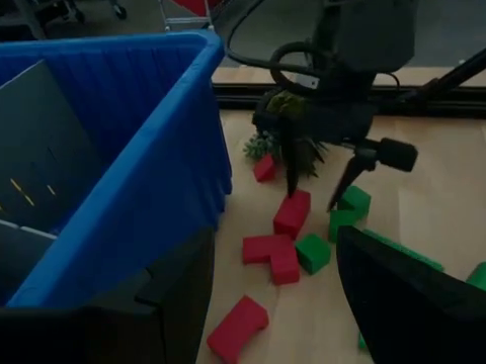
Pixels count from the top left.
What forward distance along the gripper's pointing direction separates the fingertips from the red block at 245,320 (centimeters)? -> ~16.1 cm
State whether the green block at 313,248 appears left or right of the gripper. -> right
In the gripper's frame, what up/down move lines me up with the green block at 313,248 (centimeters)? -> 14.2 cm down
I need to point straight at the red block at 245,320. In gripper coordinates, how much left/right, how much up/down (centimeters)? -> 1.4 cm to the left / 18.0 cm down
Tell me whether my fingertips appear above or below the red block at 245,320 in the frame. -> above
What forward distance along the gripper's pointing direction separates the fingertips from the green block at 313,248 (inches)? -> ~9.2 in
